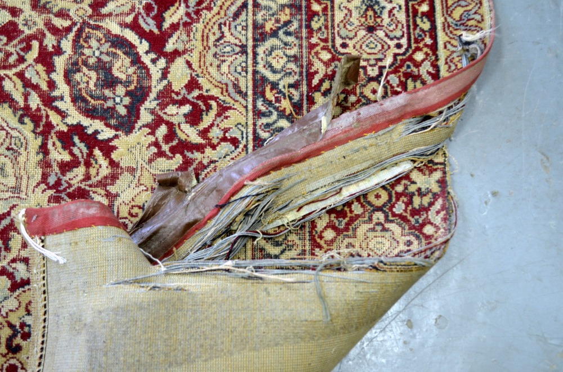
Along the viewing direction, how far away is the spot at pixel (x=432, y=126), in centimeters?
Looks like 76.8 cm.
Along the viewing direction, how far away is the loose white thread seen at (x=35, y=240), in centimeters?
Looks like 68.1 cm.
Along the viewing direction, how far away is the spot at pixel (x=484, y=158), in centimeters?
Looks like 79.1 cm.
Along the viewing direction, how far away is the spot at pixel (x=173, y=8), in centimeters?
Looks like 81.8 cm.
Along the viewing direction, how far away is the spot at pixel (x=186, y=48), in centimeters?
Looks like 81.1 cm.
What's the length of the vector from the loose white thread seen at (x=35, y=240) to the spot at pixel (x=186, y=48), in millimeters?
Approximately 328 mm.
